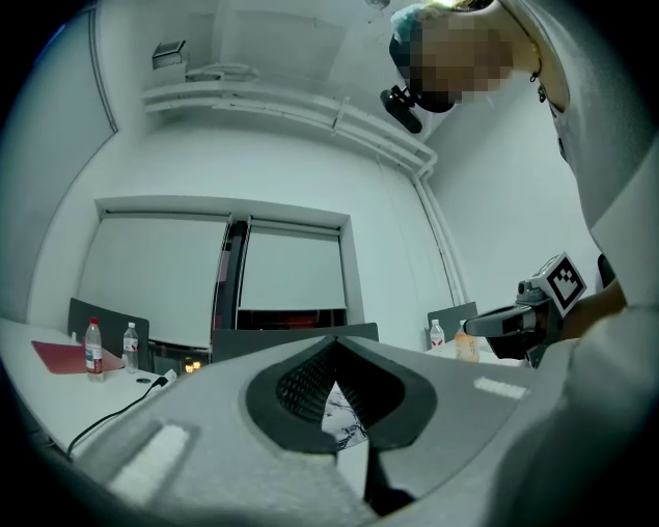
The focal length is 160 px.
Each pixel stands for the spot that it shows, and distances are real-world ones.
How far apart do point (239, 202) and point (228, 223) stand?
0.551 feet

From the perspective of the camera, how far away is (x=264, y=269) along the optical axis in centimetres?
96.1

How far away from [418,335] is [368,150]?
199.1cm

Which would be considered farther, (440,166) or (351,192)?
(440,166)

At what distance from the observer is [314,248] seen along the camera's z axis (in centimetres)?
114.5

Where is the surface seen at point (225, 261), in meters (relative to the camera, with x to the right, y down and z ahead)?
(-0.671, -0.009, 0.911)

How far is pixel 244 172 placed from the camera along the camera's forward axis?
0.953m

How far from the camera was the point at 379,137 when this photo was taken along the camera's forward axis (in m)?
1.359

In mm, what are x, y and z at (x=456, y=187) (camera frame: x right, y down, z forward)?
(1508, -912, 1451)

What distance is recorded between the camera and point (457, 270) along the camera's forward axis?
1.348 meters

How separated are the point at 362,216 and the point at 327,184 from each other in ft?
1.270

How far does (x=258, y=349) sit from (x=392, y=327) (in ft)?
2.546

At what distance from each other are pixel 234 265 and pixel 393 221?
1310 millimetres

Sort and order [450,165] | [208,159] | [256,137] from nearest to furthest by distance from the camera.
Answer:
1. [208,159]
2. [256,137]
3. [450,165]

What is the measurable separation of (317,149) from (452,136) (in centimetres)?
185.5

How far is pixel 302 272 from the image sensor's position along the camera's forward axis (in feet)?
3.429

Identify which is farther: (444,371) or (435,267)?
(435,267)

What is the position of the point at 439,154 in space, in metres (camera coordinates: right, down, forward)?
(1.515, -1.516, 1.627)

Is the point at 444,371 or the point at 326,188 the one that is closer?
the point at 444,371

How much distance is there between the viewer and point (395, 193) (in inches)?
59.62

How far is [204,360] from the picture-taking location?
647 millimetres

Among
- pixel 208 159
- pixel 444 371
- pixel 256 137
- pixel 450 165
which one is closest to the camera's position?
pixel 444 371

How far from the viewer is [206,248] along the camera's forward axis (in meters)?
0.831
